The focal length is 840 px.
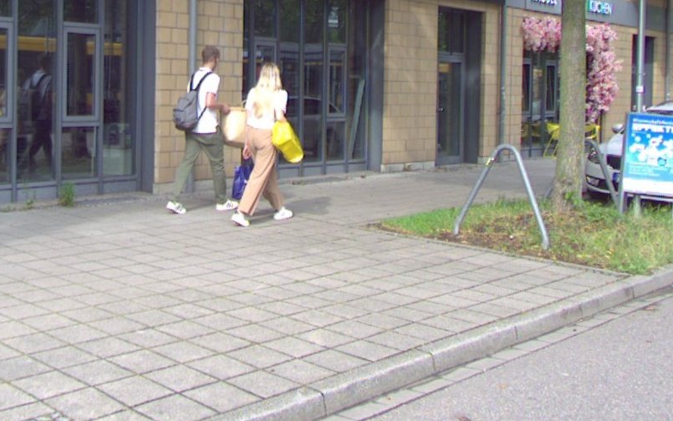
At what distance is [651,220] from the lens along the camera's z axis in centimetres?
1030

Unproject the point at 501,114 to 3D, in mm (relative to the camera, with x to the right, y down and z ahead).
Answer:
(3269, -1924, 18173)

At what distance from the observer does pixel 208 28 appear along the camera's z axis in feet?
37.3

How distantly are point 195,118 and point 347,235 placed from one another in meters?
2.23

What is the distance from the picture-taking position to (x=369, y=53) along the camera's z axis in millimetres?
15083

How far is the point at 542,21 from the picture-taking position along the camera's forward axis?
1879cm

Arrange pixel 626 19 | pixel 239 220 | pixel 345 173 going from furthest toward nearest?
1. pixel 626 19
2. pixel 345 173
3. pixel 239 220

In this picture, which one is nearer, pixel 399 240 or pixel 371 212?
pixel 399 240

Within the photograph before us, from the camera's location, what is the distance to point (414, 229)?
938 centimetres

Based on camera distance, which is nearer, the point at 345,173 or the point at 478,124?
the point at 345,173

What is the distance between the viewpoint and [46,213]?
8.84 m

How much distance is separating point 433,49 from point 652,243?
7742 millimetres

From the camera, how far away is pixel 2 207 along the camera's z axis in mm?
8947

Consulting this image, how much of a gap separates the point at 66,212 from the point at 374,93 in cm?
743

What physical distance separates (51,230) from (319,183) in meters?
5.60

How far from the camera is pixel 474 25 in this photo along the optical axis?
17704mm

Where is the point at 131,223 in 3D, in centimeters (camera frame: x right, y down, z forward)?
(-212, 16, 858)

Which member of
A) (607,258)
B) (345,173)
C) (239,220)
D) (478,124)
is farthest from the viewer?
(478,124)

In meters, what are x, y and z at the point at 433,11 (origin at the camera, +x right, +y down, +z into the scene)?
(1.74, -3.52, 15.86)

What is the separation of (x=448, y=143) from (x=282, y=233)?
11166 millimetres

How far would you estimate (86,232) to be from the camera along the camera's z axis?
7946 millimetres

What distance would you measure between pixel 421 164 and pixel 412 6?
9.08 feet

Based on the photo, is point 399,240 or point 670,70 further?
point 670,70
